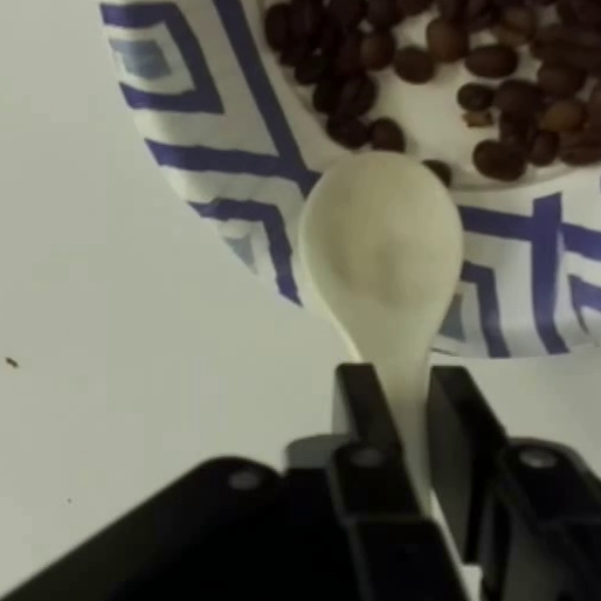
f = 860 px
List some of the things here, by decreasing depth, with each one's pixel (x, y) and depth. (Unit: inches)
brown coffee bean: [385, 135], 7.8 in
brown coffee bean: [377, 48], 7.4 in
brown coffee bean: [412, 64], 7.4 in
brown coffee bean: [496, 160], 7.4 in
brown coffee bean: [470, 96], 7.3 in
brown coffee bean: [517, 97], 7.1 in
brown coffee bean: [496, 61], 7.0 in
brown coffee bean: [567, 115], 7.0 in
brown coffee bean: [558, 81], 6.9 in

